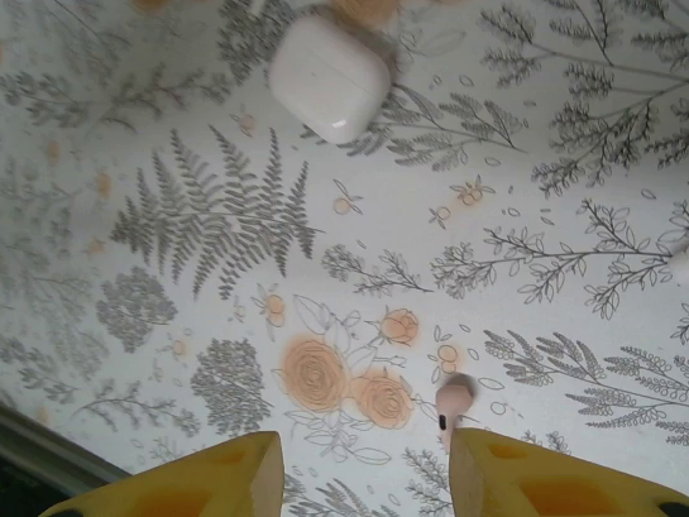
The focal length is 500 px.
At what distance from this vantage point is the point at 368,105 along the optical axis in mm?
220

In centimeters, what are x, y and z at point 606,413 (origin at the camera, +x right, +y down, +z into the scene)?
(10.6, 6.3, 19.5)

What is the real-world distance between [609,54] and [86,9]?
31.6 centimetres

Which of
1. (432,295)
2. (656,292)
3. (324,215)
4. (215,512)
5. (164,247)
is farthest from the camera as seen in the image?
(164,247)

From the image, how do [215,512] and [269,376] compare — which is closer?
[215,512]

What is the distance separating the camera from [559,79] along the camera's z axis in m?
0.195

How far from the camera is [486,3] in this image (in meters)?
0.206

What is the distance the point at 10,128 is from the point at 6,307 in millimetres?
140

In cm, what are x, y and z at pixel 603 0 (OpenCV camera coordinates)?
(10.0, -9.9, 18.6)

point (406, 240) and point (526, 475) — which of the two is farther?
point (406, 240)

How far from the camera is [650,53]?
0.179 metres

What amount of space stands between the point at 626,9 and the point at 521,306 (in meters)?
0.122

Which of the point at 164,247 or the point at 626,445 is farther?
the point at 164,247

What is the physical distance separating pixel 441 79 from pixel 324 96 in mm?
53

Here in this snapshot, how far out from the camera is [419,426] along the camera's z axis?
23.5 centimetres

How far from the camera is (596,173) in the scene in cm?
19.1

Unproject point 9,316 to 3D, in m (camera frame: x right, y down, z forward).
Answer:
(-0.267, 0.046, 0.397)

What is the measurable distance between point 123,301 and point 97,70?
15.2cm

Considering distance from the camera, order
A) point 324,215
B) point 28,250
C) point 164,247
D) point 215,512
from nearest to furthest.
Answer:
1. point 215,512
2. point 324,215
3. point 164,247
4. point 28,250

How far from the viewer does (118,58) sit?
1.034ft

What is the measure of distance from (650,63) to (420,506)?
0.217 m

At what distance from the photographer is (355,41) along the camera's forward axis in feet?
0.728

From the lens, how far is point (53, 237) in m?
0.361
